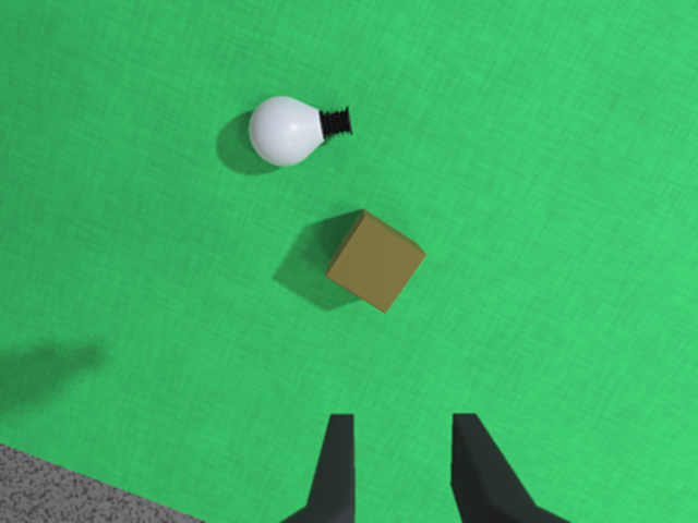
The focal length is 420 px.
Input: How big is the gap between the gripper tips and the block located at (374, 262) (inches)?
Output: 5.8 in
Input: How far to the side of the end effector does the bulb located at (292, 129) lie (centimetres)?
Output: left: 4.5 cm
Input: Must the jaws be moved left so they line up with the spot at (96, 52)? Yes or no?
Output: yes
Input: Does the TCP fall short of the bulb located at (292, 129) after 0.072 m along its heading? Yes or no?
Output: yes
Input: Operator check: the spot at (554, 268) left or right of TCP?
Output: right
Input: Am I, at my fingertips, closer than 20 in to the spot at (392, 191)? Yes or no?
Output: yes
